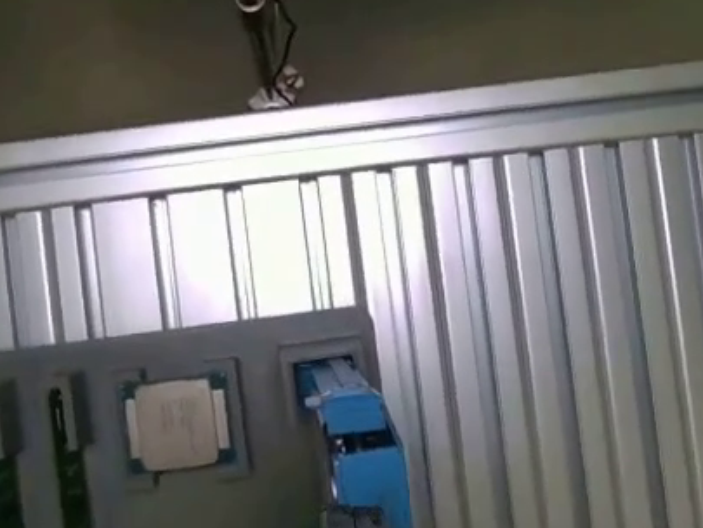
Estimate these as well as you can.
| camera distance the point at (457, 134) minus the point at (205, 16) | -81.9 centimetres. |
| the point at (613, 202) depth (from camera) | 37.1 centimetres. |
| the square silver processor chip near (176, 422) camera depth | 32.1 centimetres. |
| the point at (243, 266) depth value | 35.1 centimetres. |
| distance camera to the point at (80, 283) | 34.3 centimetres. |
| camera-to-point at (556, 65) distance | 121.3 centimetres. |
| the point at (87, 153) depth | 34.5 centimetres. |
